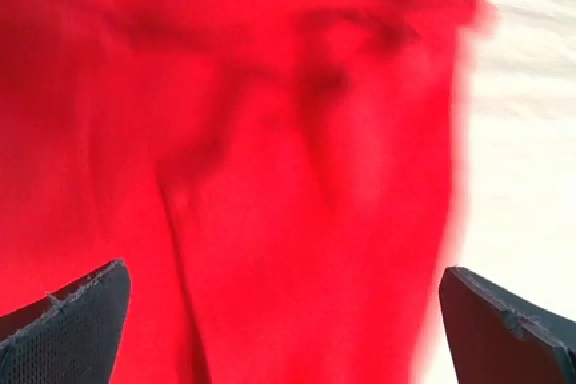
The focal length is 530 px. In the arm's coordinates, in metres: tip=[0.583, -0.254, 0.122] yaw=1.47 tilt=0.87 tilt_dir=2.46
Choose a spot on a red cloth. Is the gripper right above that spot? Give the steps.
Red cloth: pixel (223, 122)
Going straight down, the gripper lands at: (167, 212)
Error right in the picture: about 0.026 m
Error up in the picture: about 0.039 m
Picture right, in the arm's axes = (cos(yaw), sin(yaw)) = (cos(1.47), sin(1.47)) = (0.101, 0.995)
Picture up, in the arm's axes = (-sin(yaw), cos(yaw)) = (-0.995, 0.101)
Move = error right * picture right + error up * picture up = 0.026 * (0.101, 0.995) + 0.039 * (-0.995, 0.101) = (-0.036, 0.030) m
Goal = tip + move = (0.583, -0.254) + (-0.036, 0.030) = (0.547, -0.224) m
Length of the move = sqrt((-0.036)^2 + 0.030^2) = 0.047 m
Lined up (within 0.02 m)? 0.047 >= 0.02, so no
